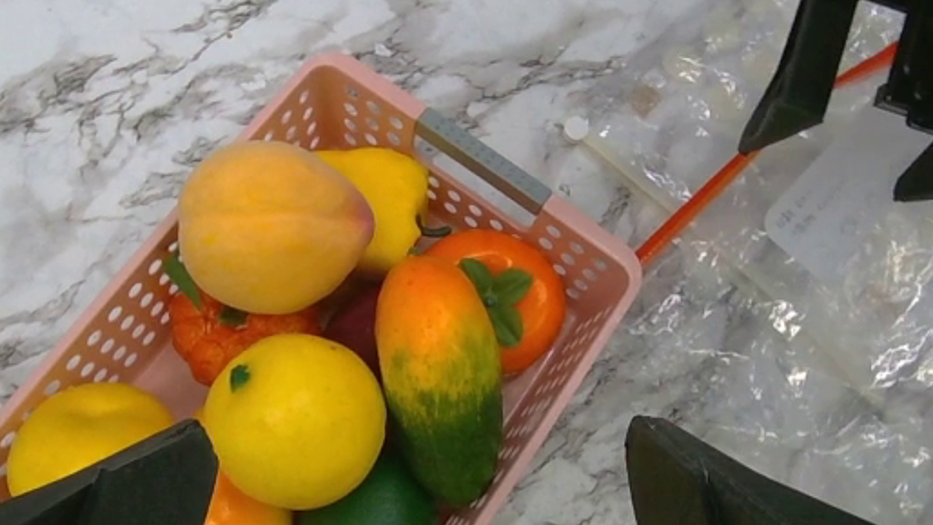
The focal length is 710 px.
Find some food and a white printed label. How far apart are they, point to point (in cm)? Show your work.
Food: at (274, 226), depth: about 30.1 cm
White printed label: at (819, 222), depth: about 46.2 cm
Gap in the image plane: about 31.6 cm
Depth gap = 46.2 - 30.1 = 16.1 cm
Distance = sqrt(gap in the image plane^2 + depth gap^2) = sqrt(31.6^2 + 16.1^2) = 35.5 cm
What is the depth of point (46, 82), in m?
0.438
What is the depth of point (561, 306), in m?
0.384
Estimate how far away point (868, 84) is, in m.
0.499
